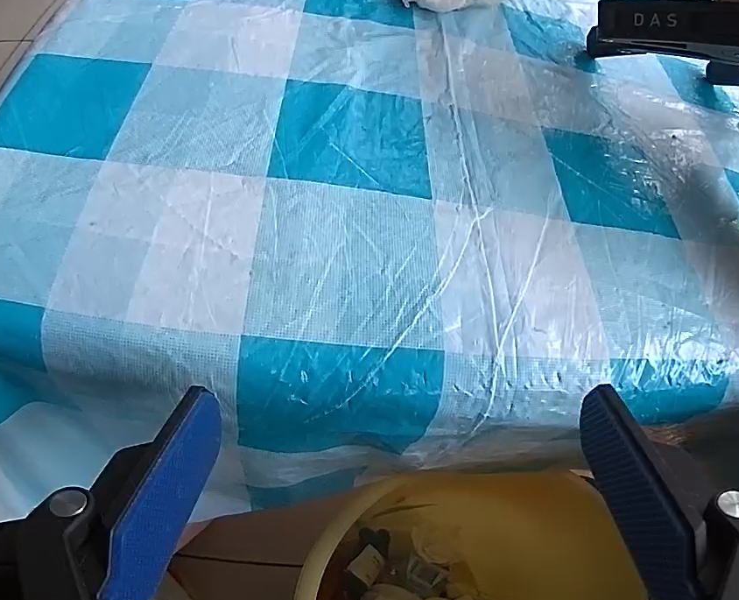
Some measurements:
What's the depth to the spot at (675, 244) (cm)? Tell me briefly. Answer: Measured from the camera, the spot at (675, 244) is 19.1 cm away.
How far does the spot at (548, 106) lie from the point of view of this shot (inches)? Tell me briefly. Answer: Relative to the camera, the spot at (548, 106) sits at a depth of 8.9 in.
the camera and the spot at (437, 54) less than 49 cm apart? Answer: yes
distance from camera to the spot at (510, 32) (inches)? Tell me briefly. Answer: The spot at (510, 32) lies at roughly 10.1 in from the camera.
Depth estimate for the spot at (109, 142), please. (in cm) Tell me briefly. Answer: Relative to the camera, the spot at (109, 142) sits at a depth of 16.4 cm.
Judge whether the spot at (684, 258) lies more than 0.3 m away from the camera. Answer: no
